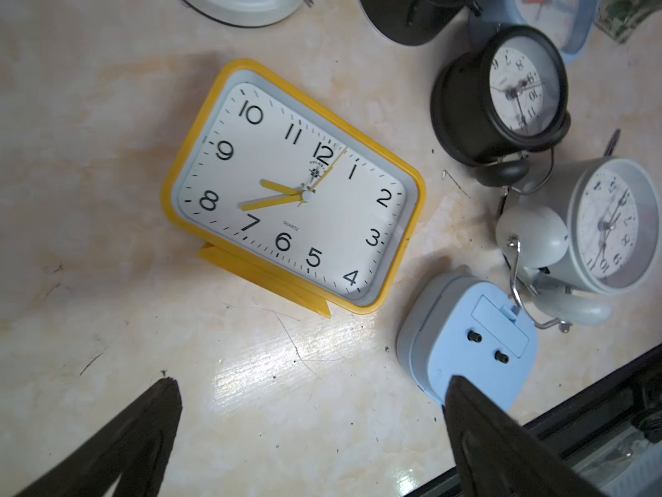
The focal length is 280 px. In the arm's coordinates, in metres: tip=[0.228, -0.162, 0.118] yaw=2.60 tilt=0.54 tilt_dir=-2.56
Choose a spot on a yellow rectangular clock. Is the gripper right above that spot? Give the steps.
Yellow rectangular clock: pixel (294, 189)
Spot straight below the gripper: (270, 315)
Error right in the image ≈ 0.011 m
Error up in the image ≈ 0.080 m
Image right, in the arm's axes = (cos(yaw), sin(yaw)) = (cos(2.60), sin(2.60)) = (-0.857, 0.516)
Image up, in the arm's axes = (-sin(yaw), cos(yaw)) = (-0.516, -0.857)
Move = error right × image right + error up × image up = 0.011 × (-0.857, 0.516) + 0.080 × (-0.516, -0.857) = (-0.051, -0.063) m
Target = tip + move = (0.228, -0.162) + (-0.051, -0.063) = (0.177, -0.225) m
Length of the move = √((-0.051)² + (-0.063)²) = 0.081 m
Lined up (within 0.02 m)? 0.081 ≥ 0.02, so no
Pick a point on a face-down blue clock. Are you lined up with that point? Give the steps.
Face-down blue clock: pixel (470, 340)
Spot straight below the gripper: (270, 315)
Error right in the image ≈ 0.136 m
Error up in the image ≈ -0.015 m
Image right, in the arm's axes = (cos(yaw), sin(yaw)) = (cos(2.60), sin(2.60)) = (-0.857, 0.516)
Image up, in the arm's axes = (-sin(yaw), cos(yaw)) = (-0.516, -0.857)
Move = error right × image right + error up × image up = 0.136 × (-0.857, 0.516) + (-0.015) × (-0.516, -0.857) = (-0.109, 0.083) m
Target = tip + move = (0.228, -0.162) + (-0.109, 0.083) = (0.119, -0.079) m
Length of the move = √((-0.109)² + 0.083²) = 0.137 m
Lined up (within 0.02 m)? 0.137 ≥ 0.02, so no
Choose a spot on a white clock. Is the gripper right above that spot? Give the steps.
White clock: pixel (603, 224)
Spot straight below the gripper: (270, 315)
Error right in the image ≈ 0.255 m
Error up in the image ≈ 0.063 m
Image right, in the arm's axes = (cos(yaw), sin(yaw)) = (cos(2.60), sin(2.60)) = (-0.857, 0.516)
Image up, in the arm's axes = (-sin(yaw), cos(yaw)) = (-0.516, -0.857)
Move = error right × image right + error up × image up = 0.255 × (-0.857, 0.516) + 0.063 × (-0.516, -0.857) = (-0.251, 0.078) m
Target = tip + move = (0.228, -0.162) + (-0.251, 0.078) = (-0.023, -0.084) m
Length of the move = √((-0.251)² + 0.078²) = 0.263 m
Lined up (within 0.02 m)? 0.263 ≥ 0.02, so no
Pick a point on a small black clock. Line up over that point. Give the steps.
Small black clock: pixel (500, 94)
Spot straight below the gripper: (270, 315)
Error right in the image ≈ 0.163 m
Error up in the image ≈ 0.150 m
Image right, in the arm's axes = (cos(yaw), sin(yaw)) = (cos(2.60), sin(2.60)) = (-0.857, 0.516)
Image up, in the arm's axes = (-sin(yaw), cos(yaw)) = (-0.516, -0.857)
Move = error right × image right + error up × image up = 0.163 × (-0.857, 0.516) + 0.150 × (-0.516, -0.857) = (-0.217, -0.044) m
Target = tip + move = (0.228, -0.162) + (-0.217, -0.044) = (0.011, -0.206) m
Length of the move = √((-0.217)² + (-0.044)²) = 0.221 m
Lined up before moving (within 0.02 m)? 0.221 ≥ 0.02, so no
